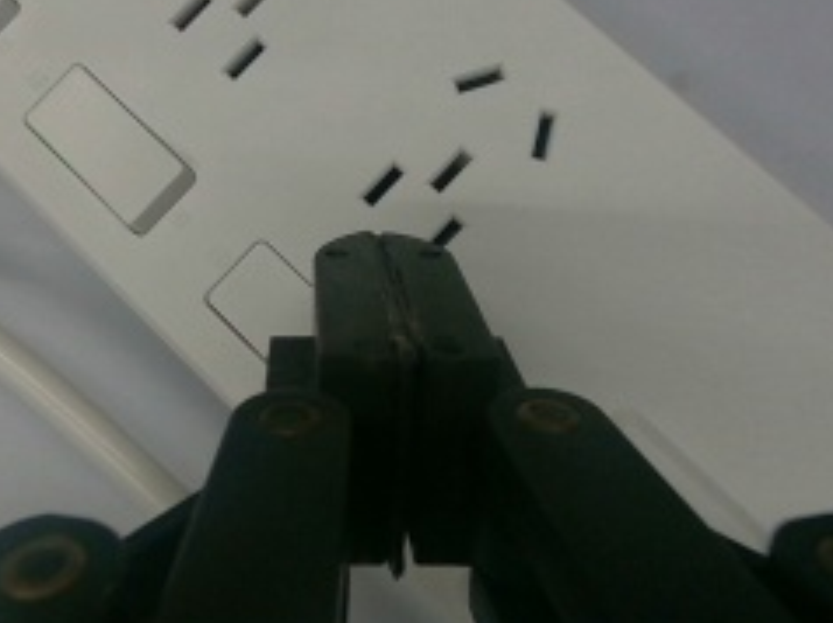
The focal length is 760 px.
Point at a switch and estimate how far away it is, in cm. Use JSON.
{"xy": [260, 295], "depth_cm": 12.1}
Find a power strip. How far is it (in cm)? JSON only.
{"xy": [306, 57], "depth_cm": 12.5}
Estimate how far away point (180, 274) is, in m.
0.123
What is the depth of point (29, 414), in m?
0.147
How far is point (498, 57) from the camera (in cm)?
12.2
